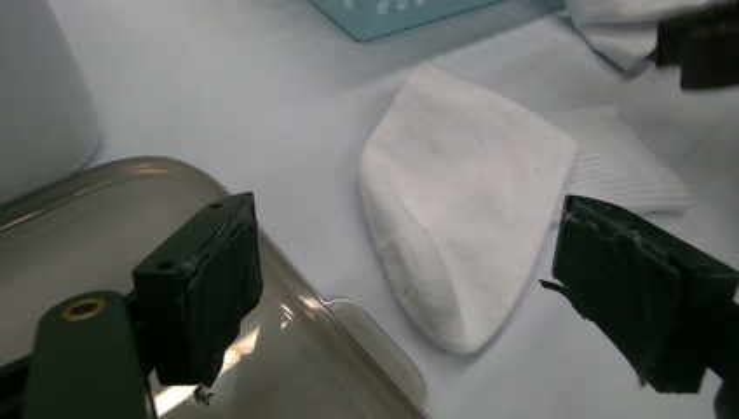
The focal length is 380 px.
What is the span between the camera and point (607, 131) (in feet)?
0.711

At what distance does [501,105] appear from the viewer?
0.708 ft

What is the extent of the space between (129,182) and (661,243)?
167 millimetres

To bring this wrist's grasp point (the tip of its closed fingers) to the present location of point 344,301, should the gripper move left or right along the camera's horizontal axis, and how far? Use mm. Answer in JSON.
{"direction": "left", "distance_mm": 19}

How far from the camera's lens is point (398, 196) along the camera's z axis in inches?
6.58

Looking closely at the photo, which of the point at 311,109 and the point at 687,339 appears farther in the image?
the point at 311,109

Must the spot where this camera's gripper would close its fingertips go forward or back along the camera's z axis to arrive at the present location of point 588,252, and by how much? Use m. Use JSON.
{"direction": "back", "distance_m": 0.028}

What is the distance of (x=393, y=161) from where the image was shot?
0.587ft

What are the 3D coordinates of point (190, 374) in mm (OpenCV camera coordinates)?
(-31, 29, 66)

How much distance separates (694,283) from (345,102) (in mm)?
166

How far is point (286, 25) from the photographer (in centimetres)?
23.0

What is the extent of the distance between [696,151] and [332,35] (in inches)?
8.90

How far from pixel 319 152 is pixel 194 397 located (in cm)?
10.8

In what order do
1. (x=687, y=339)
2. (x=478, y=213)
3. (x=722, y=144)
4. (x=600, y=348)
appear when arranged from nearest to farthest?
(x=687, y=339) → (x=600, y=348) → (x=478, y=213) → (x=722, y=144)

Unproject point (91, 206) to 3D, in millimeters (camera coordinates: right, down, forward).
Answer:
(-103, -1, 139)

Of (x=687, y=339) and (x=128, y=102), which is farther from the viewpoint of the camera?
(x=128, y=102)

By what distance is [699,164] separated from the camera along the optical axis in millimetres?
212

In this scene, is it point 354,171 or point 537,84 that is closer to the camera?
point 354,171

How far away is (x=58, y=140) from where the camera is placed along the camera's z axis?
134 mm

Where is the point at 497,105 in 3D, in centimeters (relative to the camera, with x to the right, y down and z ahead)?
(7.3, -5.9, 21.5)

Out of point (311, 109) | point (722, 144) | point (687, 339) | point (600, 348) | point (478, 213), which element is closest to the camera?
point (687, 339)

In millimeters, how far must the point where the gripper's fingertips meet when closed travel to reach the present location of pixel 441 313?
48

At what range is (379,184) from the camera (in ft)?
0.556

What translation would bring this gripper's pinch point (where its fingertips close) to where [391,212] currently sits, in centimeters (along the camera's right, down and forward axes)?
(-0.1, -0.1, 5.0)

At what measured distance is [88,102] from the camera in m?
0.143

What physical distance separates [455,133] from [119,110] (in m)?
0.161
